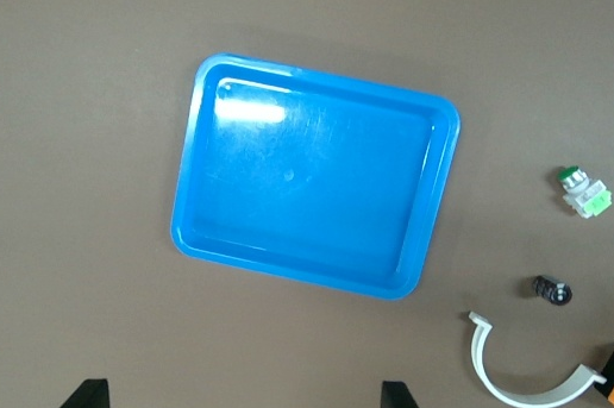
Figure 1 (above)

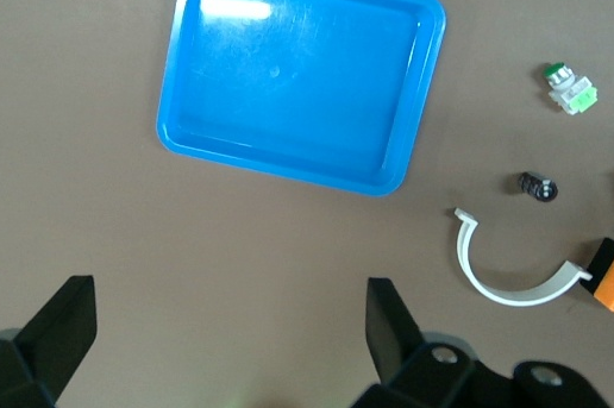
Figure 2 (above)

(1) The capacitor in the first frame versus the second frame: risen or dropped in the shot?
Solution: Dropped
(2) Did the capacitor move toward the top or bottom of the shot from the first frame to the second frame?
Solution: Top
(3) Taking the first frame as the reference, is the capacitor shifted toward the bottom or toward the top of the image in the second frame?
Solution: Toward the top
